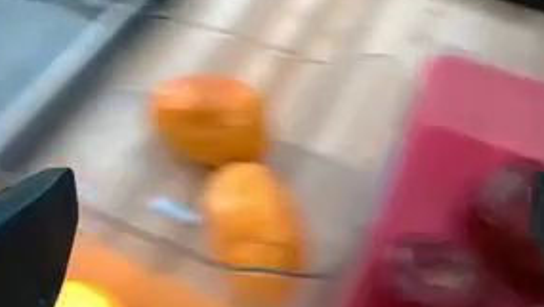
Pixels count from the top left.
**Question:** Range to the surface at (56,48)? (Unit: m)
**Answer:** 1.739 metres.

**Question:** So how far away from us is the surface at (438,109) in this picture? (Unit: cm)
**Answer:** 49.3 centimetres.

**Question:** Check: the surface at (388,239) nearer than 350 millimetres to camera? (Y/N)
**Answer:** N.

